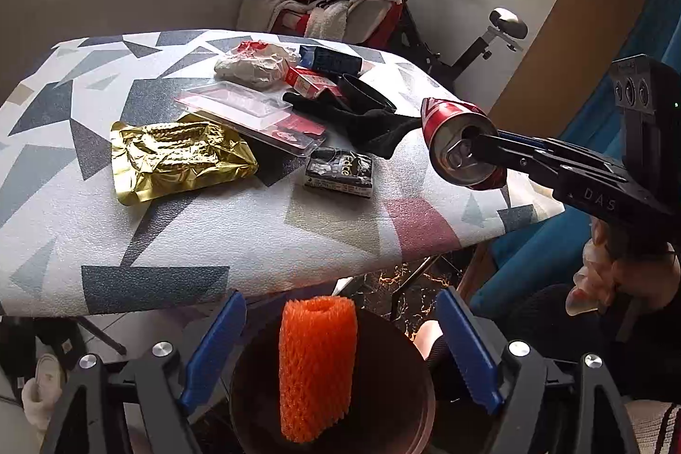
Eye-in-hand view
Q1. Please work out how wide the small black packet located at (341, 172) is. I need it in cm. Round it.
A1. about 6 cm

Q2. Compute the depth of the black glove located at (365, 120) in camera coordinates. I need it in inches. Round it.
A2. about 13 in

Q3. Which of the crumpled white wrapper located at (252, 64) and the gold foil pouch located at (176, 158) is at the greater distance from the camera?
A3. the crumpled white wrapper

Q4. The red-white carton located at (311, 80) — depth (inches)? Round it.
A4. about 14 in

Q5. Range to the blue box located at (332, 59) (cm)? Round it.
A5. about 40 cm

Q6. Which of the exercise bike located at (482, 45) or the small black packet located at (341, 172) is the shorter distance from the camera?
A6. the small black packet

